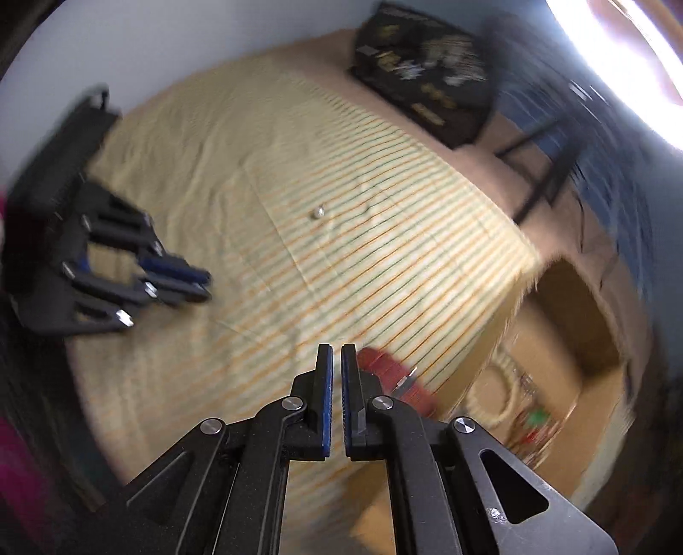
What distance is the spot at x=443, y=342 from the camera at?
The depth is 0.194 m.
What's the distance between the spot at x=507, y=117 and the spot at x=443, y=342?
approx 0.488 m
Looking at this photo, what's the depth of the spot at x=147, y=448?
Somewhere near 0.144 m.
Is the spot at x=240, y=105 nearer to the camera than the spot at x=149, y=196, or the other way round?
The closer one is the spot at x=149, y=196.
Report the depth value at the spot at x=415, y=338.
That's 0.194 m.
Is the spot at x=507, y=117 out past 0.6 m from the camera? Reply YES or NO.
NO
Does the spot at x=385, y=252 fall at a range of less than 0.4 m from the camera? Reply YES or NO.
YES
